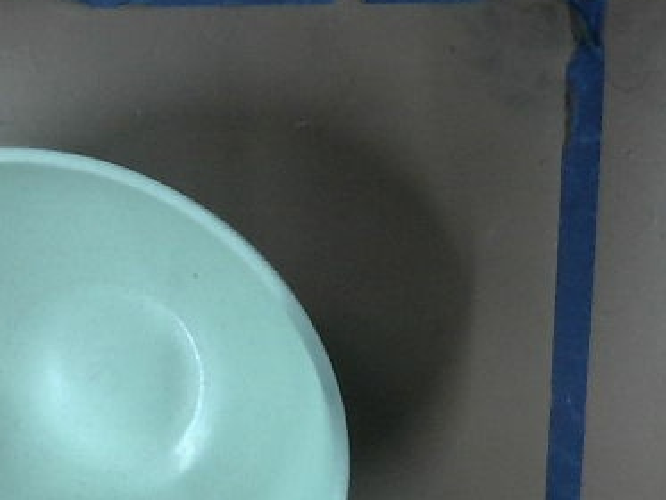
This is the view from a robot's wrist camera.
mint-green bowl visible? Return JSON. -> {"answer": true}
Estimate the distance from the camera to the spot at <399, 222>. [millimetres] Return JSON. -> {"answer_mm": 221}
